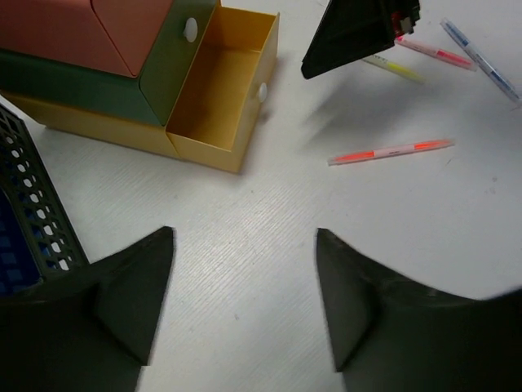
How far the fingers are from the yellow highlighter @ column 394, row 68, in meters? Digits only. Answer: 0.374
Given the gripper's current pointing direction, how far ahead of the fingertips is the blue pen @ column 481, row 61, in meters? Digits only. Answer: 0.319
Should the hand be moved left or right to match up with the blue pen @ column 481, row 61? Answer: right
